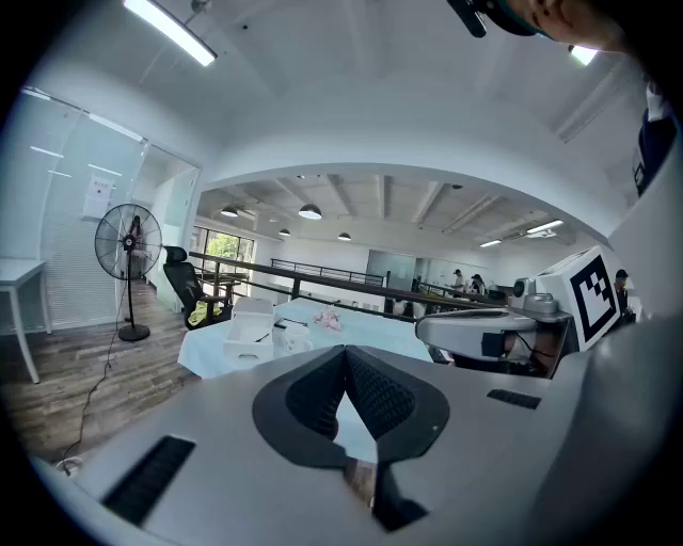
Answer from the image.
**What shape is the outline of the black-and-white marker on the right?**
Square

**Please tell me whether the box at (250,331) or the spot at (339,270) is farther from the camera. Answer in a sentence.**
The spot at (339,270) is the more distant one.

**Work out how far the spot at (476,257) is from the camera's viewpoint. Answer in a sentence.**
That's 17.2 ft.

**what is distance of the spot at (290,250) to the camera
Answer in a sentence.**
The depth is 22.3 ft.

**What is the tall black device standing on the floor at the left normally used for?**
Blowing air to cool people

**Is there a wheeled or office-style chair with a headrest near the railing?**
Yes, there is.

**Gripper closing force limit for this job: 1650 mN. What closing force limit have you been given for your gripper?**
1650 mN

